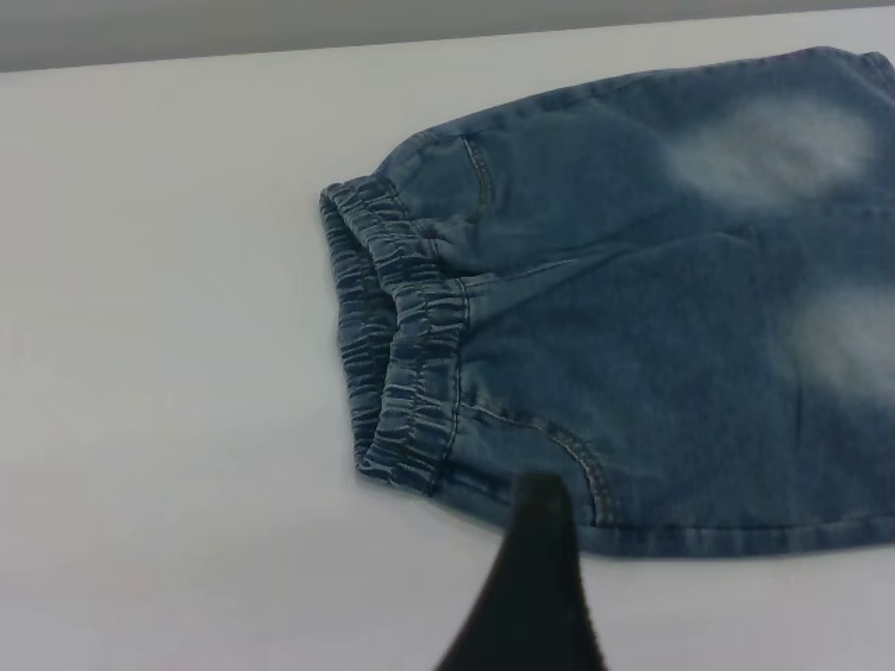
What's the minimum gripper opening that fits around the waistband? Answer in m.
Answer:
approximately 0.076 meters
